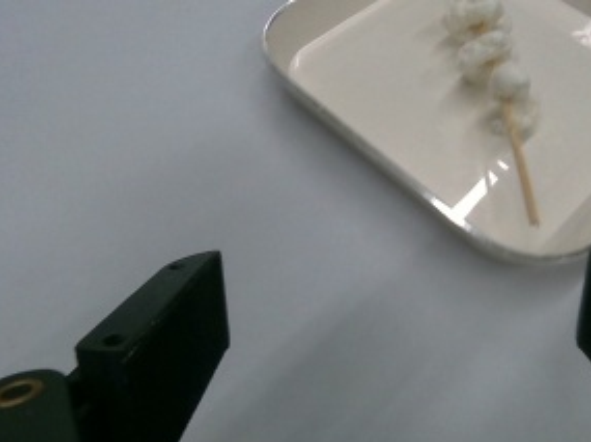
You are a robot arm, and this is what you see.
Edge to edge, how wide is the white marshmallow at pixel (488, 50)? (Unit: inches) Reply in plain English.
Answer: Probably around 0.6 in.
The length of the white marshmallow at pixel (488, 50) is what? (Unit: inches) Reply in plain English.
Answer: I make the white marshmallow at pixel (488, 50) about 1.0 in.
